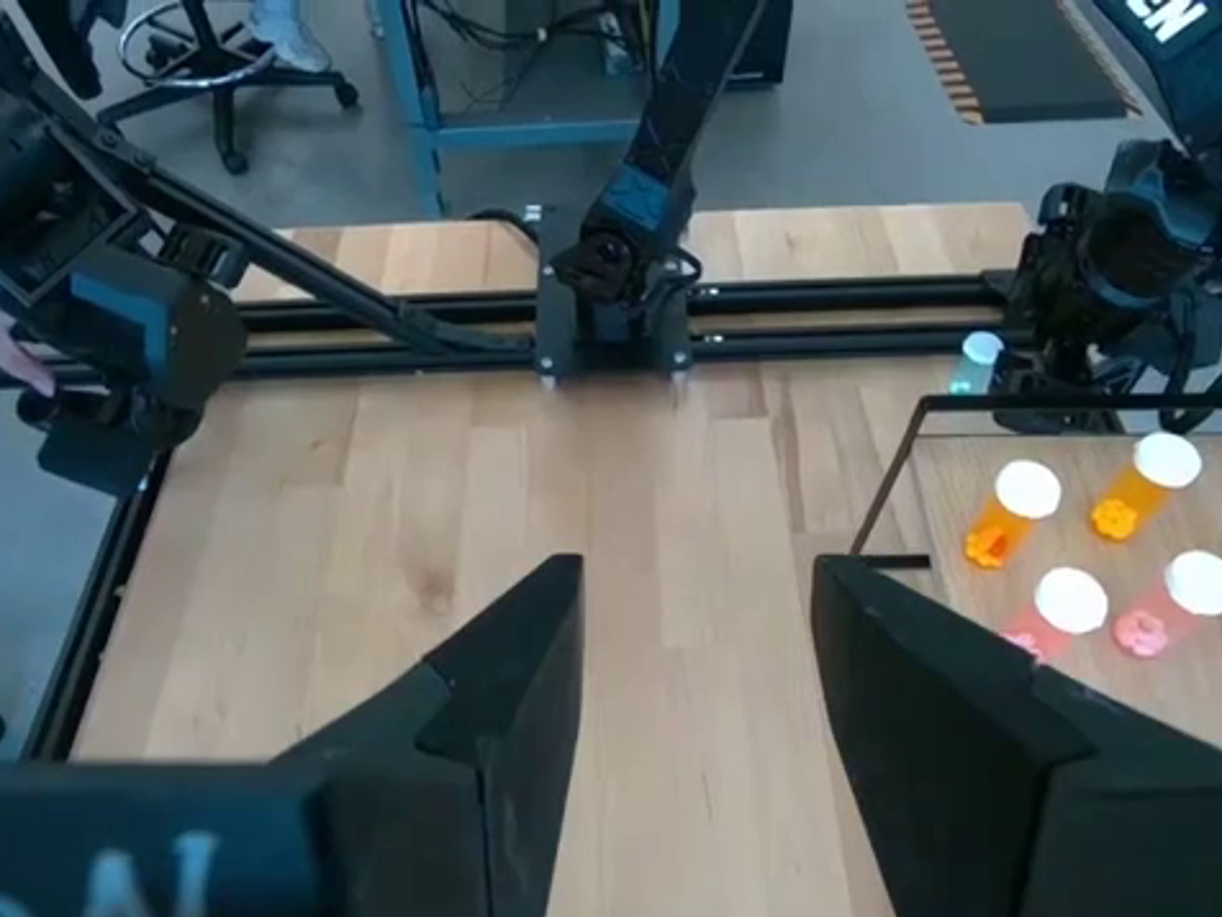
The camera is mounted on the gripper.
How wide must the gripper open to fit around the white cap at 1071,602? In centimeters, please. About 2.9 centimeters across.
